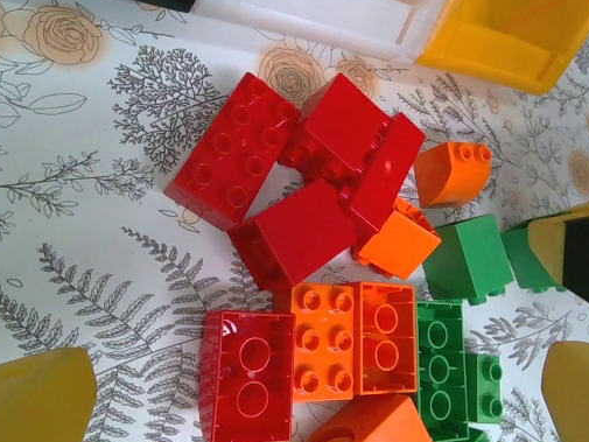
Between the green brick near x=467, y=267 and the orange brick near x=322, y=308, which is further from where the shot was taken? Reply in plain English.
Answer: The green brick is further away.
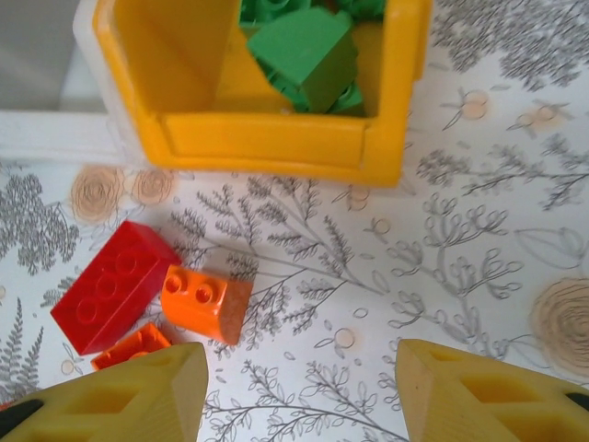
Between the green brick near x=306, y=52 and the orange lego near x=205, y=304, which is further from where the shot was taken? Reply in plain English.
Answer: The orange lego is further away.
